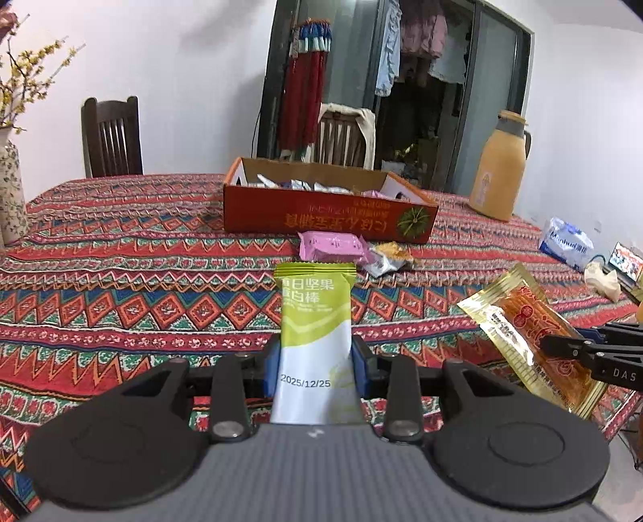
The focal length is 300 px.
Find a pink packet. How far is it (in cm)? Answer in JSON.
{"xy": [324, 247], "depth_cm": 36.3}
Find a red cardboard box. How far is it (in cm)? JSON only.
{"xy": [251, 209], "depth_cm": 39.9}
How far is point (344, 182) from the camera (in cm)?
62.1
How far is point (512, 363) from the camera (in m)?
0.208
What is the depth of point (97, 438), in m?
0.044
